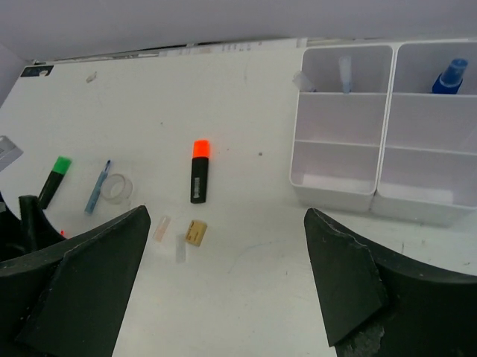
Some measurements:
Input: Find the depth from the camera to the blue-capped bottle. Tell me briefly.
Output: Depth: 283 mm.
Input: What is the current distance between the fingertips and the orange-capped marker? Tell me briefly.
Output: I estimate 313 mm.
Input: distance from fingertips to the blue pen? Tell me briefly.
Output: Distance is 442 mm.
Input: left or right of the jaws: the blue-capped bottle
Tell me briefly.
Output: Should be right.
